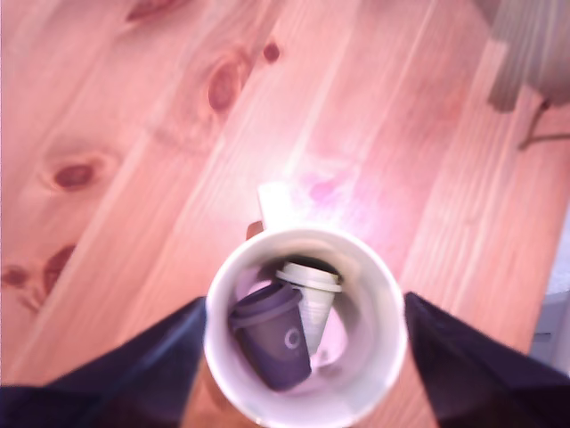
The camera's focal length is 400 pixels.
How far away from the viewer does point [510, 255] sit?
Around 0.251 meters
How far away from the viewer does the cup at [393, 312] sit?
Around 0.164 meters
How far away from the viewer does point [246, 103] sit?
Around 0.265 meters
